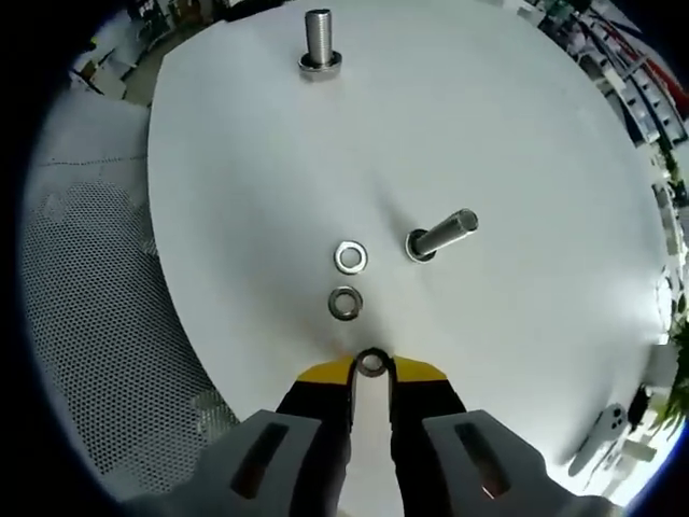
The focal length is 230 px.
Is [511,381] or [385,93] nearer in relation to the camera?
[511,381]

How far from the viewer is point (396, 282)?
0.133 m

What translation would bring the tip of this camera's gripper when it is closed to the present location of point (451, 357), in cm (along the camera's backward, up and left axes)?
(-0.3, -0.7, -4.6)

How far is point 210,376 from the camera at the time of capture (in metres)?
0.114

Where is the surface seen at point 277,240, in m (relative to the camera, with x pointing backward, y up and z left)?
(-0.130, 0.012, 0.051)

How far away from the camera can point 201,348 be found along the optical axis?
0.383 ft

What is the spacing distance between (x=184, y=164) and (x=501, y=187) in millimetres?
255

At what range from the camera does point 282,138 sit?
0.457ft

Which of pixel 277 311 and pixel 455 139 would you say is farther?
pixel 455 139

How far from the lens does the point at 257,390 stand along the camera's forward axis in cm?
11.7

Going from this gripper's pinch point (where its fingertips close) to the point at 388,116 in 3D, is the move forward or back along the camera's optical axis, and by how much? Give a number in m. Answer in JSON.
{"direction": "forward", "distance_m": 0.021}

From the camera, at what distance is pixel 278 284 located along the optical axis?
127 millimetres

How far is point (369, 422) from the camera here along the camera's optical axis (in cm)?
12.1

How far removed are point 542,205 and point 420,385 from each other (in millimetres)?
184

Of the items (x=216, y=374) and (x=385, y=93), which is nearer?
(x=216, y=374)

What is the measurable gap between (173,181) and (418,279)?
200mm

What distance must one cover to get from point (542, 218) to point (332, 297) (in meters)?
0.185

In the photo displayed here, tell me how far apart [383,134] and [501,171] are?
3.94 inches

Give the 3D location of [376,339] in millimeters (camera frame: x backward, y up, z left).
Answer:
(-128, -46, -8)

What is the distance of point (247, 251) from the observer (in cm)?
12.8

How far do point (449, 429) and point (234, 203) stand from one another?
0.164 metres

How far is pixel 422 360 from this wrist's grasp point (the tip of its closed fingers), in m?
0.027

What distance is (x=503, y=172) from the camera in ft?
0.499

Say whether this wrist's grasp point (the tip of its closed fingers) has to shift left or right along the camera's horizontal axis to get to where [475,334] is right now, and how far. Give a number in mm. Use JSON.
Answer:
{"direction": "right", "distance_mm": 64}

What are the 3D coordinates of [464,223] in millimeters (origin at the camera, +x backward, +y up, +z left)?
(-80, 14, -39)
